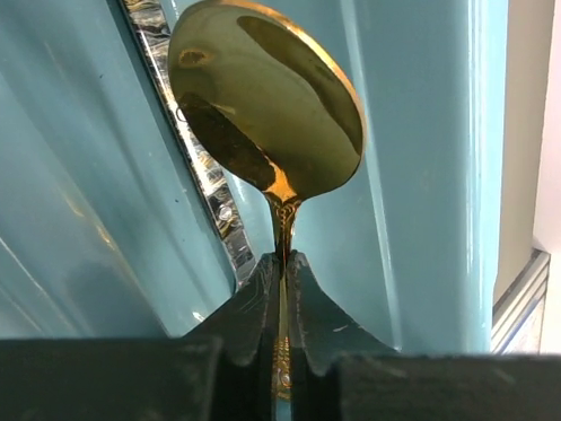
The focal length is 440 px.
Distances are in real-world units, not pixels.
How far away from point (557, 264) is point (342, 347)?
641mm

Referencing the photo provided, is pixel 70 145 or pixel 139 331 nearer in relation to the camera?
pixel 70 145

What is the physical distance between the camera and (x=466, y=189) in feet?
0.52

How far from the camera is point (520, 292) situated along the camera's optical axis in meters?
0.55

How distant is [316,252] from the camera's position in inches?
9.14

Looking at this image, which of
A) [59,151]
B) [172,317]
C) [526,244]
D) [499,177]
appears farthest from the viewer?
[526,244]

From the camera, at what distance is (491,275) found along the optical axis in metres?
0.19

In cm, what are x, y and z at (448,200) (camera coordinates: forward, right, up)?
(16.6, 6.3, 0.4)

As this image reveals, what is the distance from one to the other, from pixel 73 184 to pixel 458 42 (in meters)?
0.13

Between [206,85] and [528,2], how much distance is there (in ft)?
1.12

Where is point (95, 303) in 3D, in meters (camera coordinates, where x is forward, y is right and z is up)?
(0.163, -0.069, -0.034)

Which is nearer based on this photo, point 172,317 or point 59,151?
point 59,151

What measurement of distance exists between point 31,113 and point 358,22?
0.351 feet

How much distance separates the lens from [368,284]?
0.23 meters

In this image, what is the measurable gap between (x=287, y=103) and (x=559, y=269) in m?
0.63

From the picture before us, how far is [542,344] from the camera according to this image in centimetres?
69.6

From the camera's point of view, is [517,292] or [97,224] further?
[517,292]

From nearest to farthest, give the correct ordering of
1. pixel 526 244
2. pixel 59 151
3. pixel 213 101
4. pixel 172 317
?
1. pixel 213 101
2. pixel 59 151
3. pixel 172 317
4. pixel 526 244

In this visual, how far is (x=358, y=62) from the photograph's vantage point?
0.15 meters

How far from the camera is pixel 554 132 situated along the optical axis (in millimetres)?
496

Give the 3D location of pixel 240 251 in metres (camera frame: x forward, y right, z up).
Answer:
(0.200, -0.018, -0.018)

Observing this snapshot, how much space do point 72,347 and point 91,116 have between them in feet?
0.41

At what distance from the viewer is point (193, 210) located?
0.590 feet
